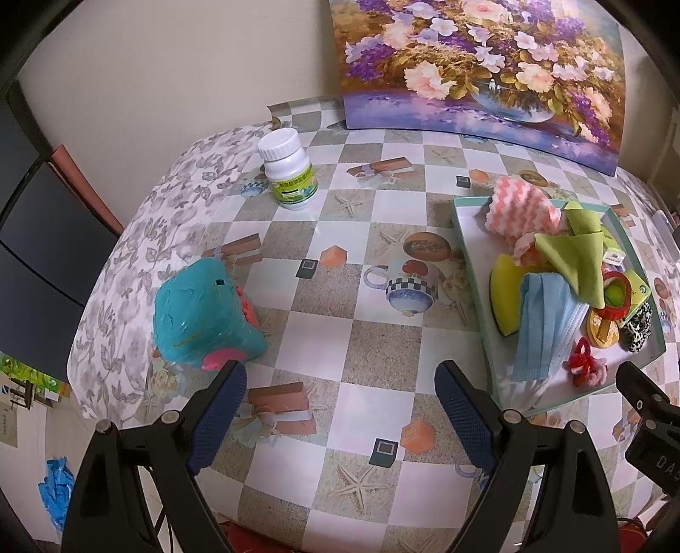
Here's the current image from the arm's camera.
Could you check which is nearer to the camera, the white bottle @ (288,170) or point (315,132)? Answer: white bottle @ (288,170)
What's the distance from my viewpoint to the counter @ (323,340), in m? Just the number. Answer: 0.246
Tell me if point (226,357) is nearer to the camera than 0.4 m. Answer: yes
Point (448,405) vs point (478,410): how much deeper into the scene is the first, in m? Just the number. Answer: 0.022
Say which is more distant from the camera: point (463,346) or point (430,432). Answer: point (463,346)
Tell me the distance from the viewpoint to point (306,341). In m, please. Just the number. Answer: 0.249
